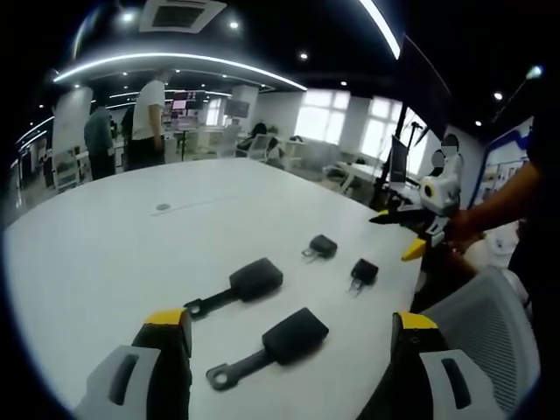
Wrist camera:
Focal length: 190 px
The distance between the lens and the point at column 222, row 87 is 469.7 centimetres.
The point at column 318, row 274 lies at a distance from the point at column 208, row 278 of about 20.1 centimetres.
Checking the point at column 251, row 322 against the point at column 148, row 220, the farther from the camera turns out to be the point at column 148, row 220.
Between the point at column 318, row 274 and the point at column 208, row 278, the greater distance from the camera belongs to the point at column 318, row 274.
